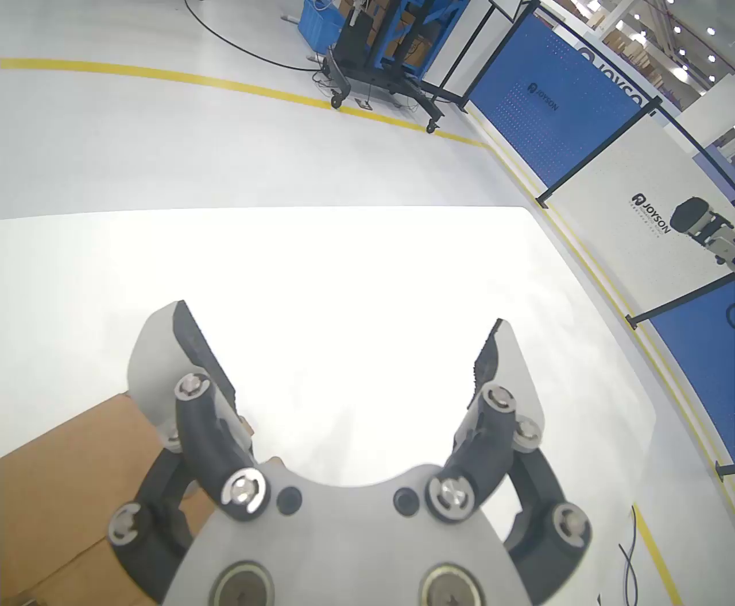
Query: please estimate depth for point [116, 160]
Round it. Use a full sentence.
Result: From where the picture was taken, point [116, 160] is about 3 feet away.
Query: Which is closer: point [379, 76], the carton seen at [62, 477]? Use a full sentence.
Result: When point [379, 76] and the carton seen at [62, 477] are compared by distance to the camera, the closer is the carton seen at [62, 477].
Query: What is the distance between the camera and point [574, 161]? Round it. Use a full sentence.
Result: From the lens, point [574, 161] is about 8 feet away.
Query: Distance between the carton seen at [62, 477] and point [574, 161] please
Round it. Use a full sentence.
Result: In the real scene, the carton seen at [62, 477] and point [574, 161] are separated by 12 feet, point to point.
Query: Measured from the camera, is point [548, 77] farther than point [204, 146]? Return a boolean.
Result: true
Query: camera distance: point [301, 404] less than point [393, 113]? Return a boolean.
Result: true
